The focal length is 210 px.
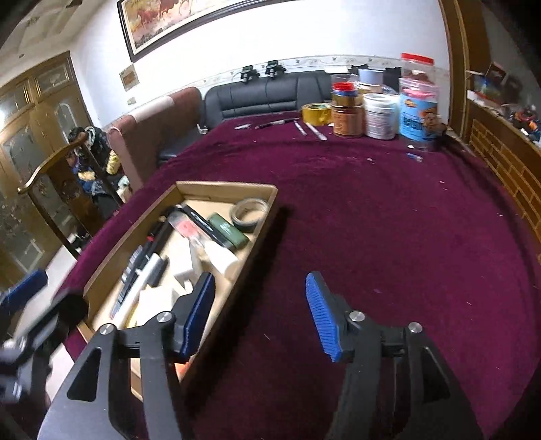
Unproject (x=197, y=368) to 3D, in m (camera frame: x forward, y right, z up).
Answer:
(0.153, -0.058, -0.136)

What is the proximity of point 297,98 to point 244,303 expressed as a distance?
56.42 inches

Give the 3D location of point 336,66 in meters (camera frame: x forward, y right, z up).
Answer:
(1.170, 0.580, 1.176)

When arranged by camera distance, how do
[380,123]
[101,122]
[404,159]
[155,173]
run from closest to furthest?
[404,159]
[380,123]
[155,173]
[101,122]

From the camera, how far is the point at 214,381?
14.7cm

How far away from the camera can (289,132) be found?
0.521 m

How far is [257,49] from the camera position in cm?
123.6

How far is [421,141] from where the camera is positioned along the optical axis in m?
0.336

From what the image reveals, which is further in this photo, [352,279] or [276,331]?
[352,279]

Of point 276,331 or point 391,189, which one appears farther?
point 391,189

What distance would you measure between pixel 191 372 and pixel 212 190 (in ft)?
0.868

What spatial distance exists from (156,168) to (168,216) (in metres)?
1.229

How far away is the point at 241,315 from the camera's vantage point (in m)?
0.195

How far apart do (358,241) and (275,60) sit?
1621 mm

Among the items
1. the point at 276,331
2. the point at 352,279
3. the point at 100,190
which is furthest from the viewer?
the point at 100,190

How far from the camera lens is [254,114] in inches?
55.44

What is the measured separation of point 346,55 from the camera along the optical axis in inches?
42.63

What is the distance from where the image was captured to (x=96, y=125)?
2.091m

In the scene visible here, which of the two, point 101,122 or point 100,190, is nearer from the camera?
point 100,190

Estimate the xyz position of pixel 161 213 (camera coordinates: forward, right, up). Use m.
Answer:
(0.332, -0.170, 0.015)

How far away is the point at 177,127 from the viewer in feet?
4.665

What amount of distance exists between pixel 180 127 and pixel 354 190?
5.096 feet

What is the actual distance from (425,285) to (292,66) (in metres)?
1.696
